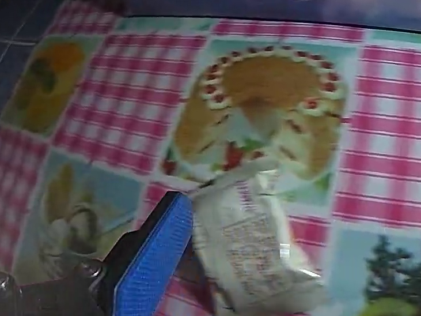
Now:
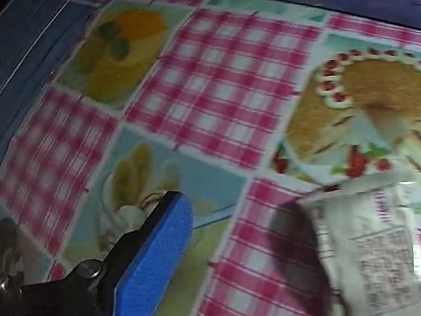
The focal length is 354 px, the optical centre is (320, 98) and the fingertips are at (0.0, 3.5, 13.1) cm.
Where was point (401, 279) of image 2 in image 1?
[268, 266]
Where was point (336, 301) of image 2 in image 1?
[215, 290]
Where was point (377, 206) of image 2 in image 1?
[241, 196]
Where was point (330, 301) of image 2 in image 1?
[212, 291]
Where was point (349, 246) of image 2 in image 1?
[220, 236]
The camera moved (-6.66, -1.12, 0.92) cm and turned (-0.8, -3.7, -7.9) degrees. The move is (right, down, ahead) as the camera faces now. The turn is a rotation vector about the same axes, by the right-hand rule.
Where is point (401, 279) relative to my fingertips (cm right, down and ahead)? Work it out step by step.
Same point in image 1: (268, 266)
Lens distortion: too large to triangulate
Depth by eye ≈ 15.6 cm
Right of the camera ≈ 4.0 cm
Down from the camera ≈ 8.9 cm
Offset = (right, down, depth) − fingertips = (4.0, 8.9, 15.6) − (0.0, 3.5, 13.1) = (4.0, 5.4, 2.5) cm
Would closing now pinch that exact spot? no
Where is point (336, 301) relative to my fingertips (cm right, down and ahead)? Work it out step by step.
Same point in image 1: (215, 290)
Lens distortion: too large to triangulate
Depth by eye ≈ 15.8 cm
Right of the camera ≈ 0.8 cm
Down from the camera ≈ 10.3 cm
Offset = (right, down, depth) − fingertips = (0.8, 10.3, 15.8) − (0.0, 3.5, 13.1) = (0.8, 6.8, 2.7) cm
Would closing now pinch that exact spot? no
